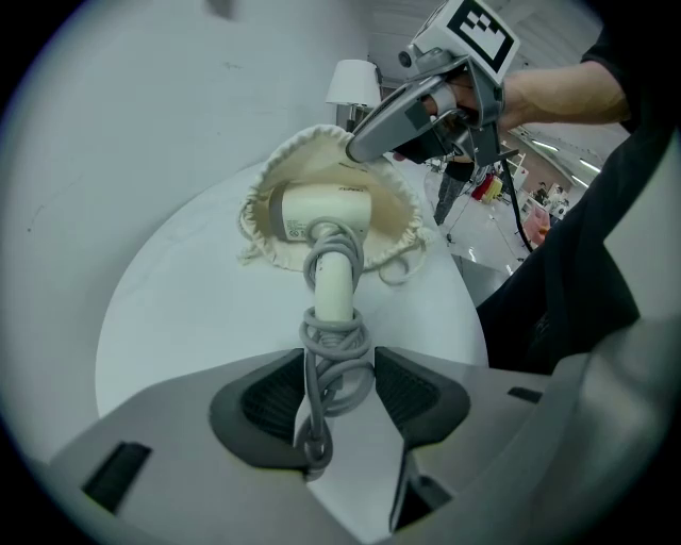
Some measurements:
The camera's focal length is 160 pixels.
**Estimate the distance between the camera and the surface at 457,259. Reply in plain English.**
I'd say 134.7 centimeters.

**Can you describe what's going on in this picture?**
A gripper holds a white hair dryer by its cord-wrapped handle, its head inside an open cream drawstring bag on a white round table, while a second hand-held gripper holds the bag's rim.

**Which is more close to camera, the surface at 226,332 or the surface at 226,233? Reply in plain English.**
It's the surface at 226,332.

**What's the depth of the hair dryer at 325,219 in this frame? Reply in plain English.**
Its depth is about 16.0 centimeters.

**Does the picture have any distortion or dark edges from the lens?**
Yes, it has a wide fisheye look with dark corners.

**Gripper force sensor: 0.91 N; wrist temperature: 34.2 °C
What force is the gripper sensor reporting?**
0.91 N

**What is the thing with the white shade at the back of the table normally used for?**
It looks like a lamp, which is used to give light.

